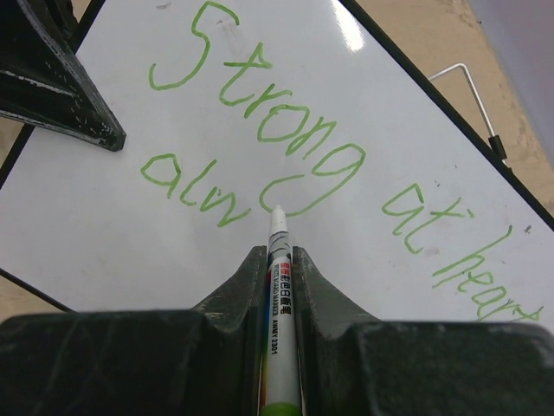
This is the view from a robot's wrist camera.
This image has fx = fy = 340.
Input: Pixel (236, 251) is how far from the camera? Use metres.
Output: 0.239 metres.
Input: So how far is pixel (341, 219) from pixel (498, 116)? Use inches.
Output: 16.1 inches.
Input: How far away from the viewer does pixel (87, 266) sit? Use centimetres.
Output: 24.6 centimetres.
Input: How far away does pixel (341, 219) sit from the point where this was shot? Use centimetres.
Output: 22.8 centimetres.
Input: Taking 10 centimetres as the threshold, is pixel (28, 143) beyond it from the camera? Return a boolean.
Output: True
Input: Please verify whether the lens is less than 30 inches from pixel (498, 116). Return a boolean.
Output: True
